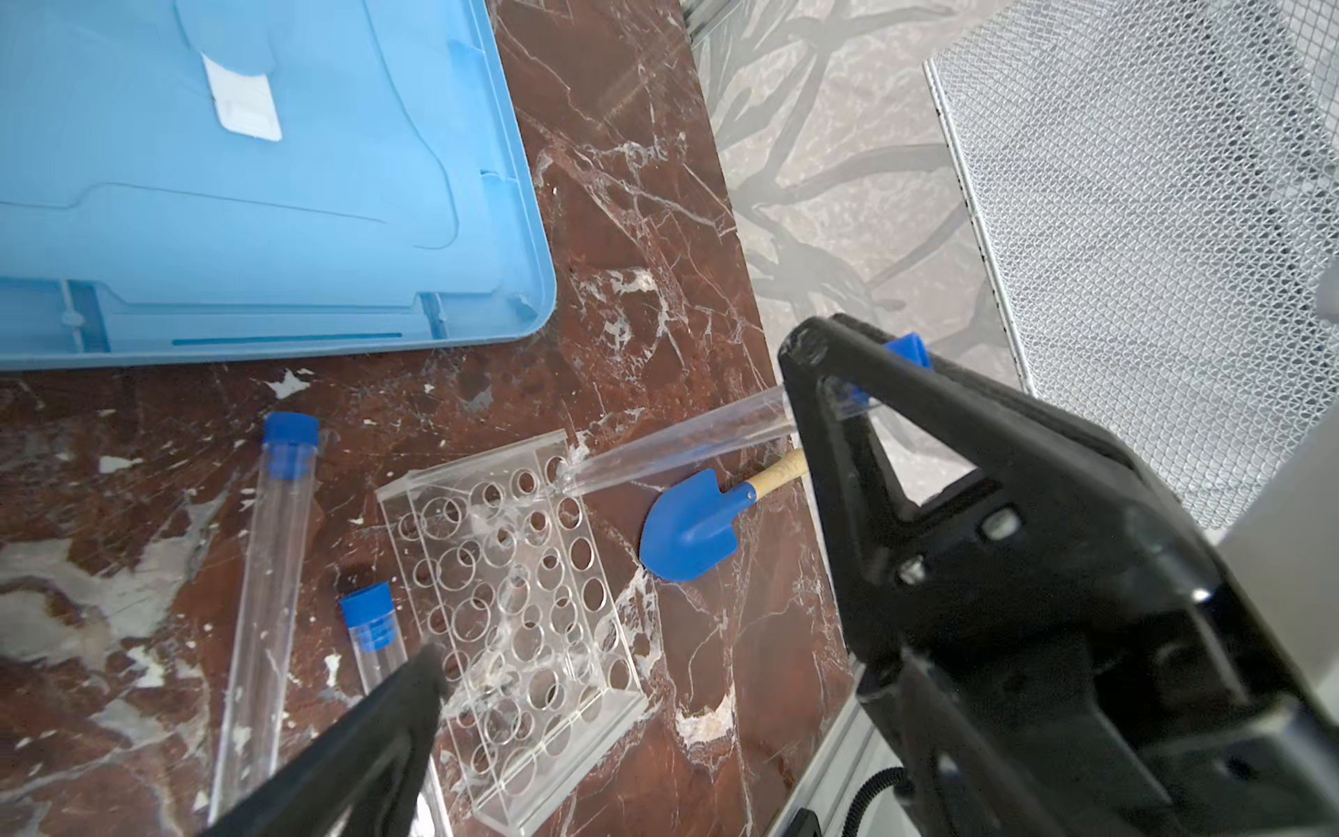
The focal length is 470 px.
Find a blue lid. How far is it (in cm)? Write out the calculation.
Location: (369, 605)
Edge pixels: (362, 590), (381, 647)
Span in pixels = √((381 - 362)² + (647 - 590)²) = 60 px
Real span ≈ 2.1 cm
Depth = focal length × real span / span in pixels = 470 × 2.1 / 60 = 16.4 cm
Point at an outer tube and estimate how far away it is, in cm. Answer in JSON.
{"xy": [276, 547], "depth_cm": 16.7}
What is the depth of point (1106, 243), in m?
0.38
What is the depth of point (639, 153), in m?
0.40
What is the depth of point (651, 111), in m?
0.42
